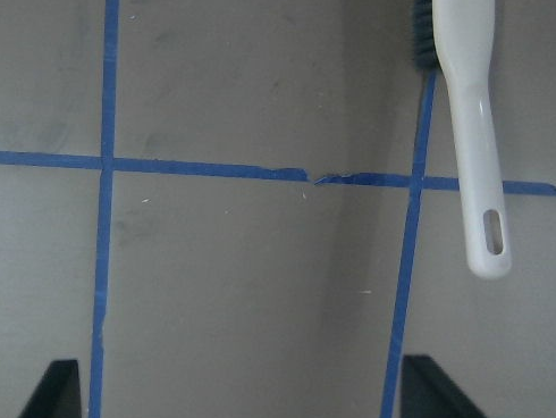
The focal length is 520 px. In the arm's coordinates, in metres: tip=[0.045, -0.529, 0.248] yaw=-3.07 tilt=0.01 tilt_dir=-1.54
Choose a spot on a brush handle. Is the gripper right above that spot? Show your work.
Brush handle: pixel (480, 175)
Going straight down, the gripper lands at: (215, 226)
Gap right in the image: about 0.165 m
Gap up in the image: about 0.043 m
Image right, in the arm's axes = (cos(yaw), sin(yaw)) = (cos(-3.07), sin(-3.07)) = (-0.997, -0.072)
Image up, in the arm's axes = (-sin(yaw), cos(yaw)) = (0.072, -0.997)
Move = gap right * image right + gap up * image up = 0.165 * (-0.997, -0.072) + 0.043 * (0.072, -0.997) = (-0.161, -0.055) m
New position = tip + move = (0.045, -0.529) + (-0.161, -0.055) = (-0.116, -0.584) m
Length of the move = sqrt((-0.161)^2 + (-0.055)^2) = 0.170 m
Lined up (within 0.02 m)? 0.170 >= 0.02, so no
